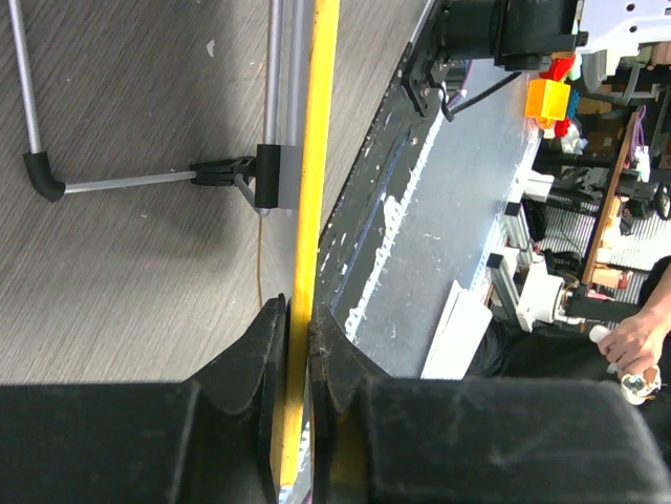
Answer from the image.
Operator: So how far away from us is point column 607, row 129 in this picture in cm?
Robot: approximately 365 centimetres
Operator: What's the difference between how far point column 626, row 338 is and how far point column 228, row 371 is from the camera in cm?
Robot: approximately 72 centimetres
Operator: What is the depth value of point column 359, row 337 in cm?
Robot: approximately 53 centimetres
Operator: hey which is further back, point column 655, row 28 or point column 139, row 129
Robot: point column 655, row 28
Operator: What's the distance to point column 232, row 85 from the camera position in cm?
Robot: approximately 31 centimetres
Operator: Taking depth into account, what's the distance between point column 139, row 129 and point column 359, row 337 in cm?
Robot: approximately 35 centimetres
